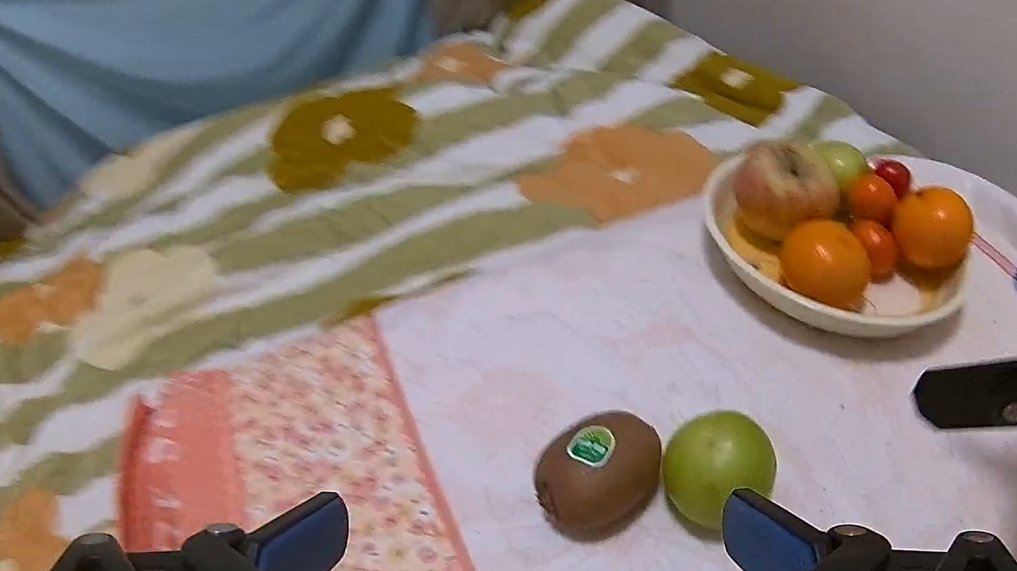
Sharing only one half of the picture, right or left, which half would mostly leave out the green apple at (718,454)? left
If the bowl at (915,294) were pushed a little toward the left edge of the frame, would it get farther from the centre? no
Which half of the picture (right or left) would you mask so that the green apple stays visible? left
